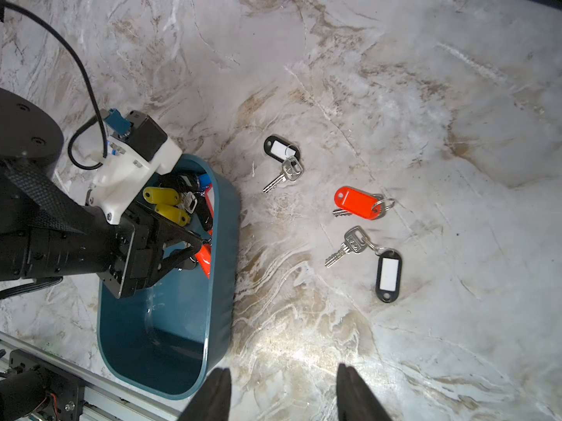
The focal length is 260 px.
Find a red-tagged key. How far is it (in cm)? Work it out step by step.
Location: (350, 199)
Edge pixels: (336, 193), (380, 212)
Size in the image = sqrt((380 - 336)^2 + (212 - 193)^2) = 48 px
Physical size ≈ 4.9 cm
Distance from the camera = focal length * physical size / size in the image = 260 * 4.9 / 48 = 26.5 cm
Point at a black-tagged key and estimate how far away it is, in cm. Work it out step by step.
Location: (389, 258)
Edge pixels: (386, 302), (391, 249)
Size in the image = sqrt((391 - 386)^2 + (302 - 249)^2) = 53 px
Physical size ≈ 5.0 cm
Distance from the camera = focal length * physical size / size in the image = 260 * 5.0 / 53 = 24.5 cm
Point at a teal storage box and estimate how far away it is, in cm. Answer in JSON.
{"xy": [164, 331], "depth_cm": 36.1}
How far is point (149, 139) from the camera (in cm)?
23.1
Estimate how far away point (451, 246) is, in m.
0.24
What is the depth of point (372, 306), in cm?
26.7
